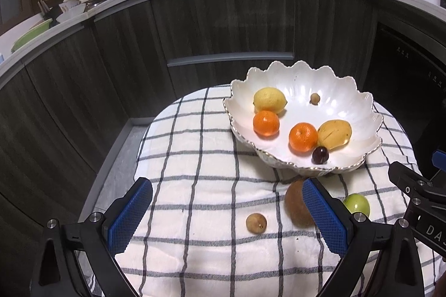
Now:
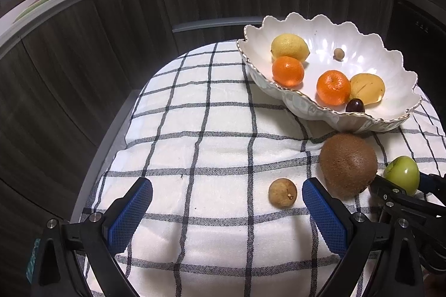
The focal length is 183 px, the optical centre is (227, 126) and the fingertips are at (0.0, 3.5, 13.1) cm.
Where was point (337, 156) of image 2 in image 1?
[295, 199]
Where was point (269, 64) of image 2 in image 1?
[251, 115]
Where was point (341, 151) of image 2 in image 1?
[298, 195]
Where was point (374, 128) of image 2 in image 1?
[334, 172]
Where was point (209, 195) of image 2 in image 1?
[203, 224]
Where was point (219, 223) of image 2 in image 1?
[211, 244]
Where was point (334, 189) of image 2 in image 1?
[294, 221]
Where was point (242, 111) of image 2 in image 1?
[228, 159]
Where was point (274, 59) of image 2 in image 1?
[256, 111]
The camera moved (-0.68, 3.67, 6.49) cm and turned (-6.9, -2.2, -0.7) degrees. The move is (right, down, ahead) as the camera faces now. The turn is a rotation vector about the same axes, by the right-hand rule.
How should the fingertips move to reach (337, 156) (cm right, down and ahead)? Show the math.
Same point in image 1: (295, 199)
Lens distortion: too large to triangulate
Depth ≈ 13.6 cm
Right of the camera ≈ 9.5 cm
Down from the camera ≈ 2.6 cm
Offset = (right, down, depth) - fingertips = (9.5, 2.6, 13.6) - (0.0, 3.5, 13.1) = (9.5, -0.9, 0.5) cm
If I closed now, would that point be between the fingertips? no
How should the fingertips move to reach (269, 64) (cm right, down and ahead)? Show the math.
Same point in image 1: (251, 115)
Lens distortion: too large to triangulate
Depth ≈ 27.7 cm
Right of the camera ≈ 6.8 cm
Down from the camera ≈ -10.1 cm
Offset = (right, down, depth) - fingertips = (6.8, -10.1, 27.7) - (0.0, 3.5, 13.1) = (6.8, -13.6, 14.6) cm
If I closed now, would that point be between the fingertips? no
